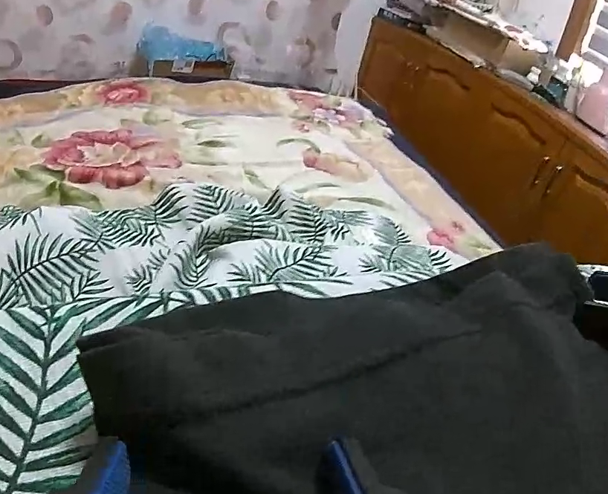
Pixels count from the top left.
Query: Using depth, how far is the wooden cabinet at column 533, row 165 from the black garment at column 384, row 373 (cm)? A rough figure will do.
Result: Roughly 145 cm.
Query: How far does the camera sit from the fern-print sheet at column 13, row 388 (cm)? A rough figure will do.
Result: Roughly 13 cm.
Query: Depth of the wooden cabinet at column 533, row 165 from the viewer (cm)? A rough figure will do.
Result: Roughly 135 cm.
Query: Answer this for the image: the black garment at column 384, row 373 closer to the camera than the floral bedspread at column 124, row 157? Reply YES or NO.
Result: YES.
